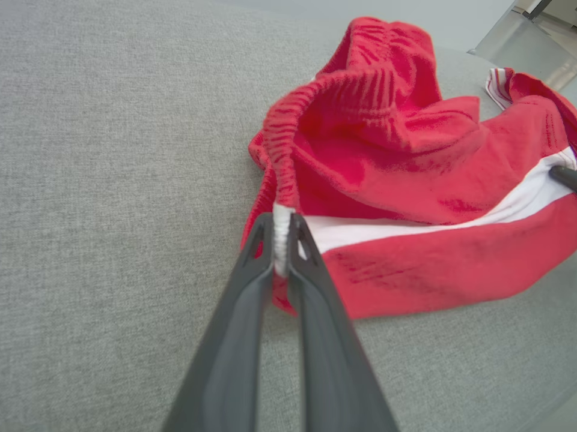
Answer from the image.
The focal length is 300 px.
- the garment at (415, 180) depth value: 6.5 inches
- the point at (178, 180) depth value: 6.8 inches
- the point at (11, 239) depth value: 5.0 inches
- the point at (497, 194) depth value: 7.8 inches
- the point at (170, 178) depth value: 6.8 inches
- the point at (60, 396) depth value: 4.4 inches
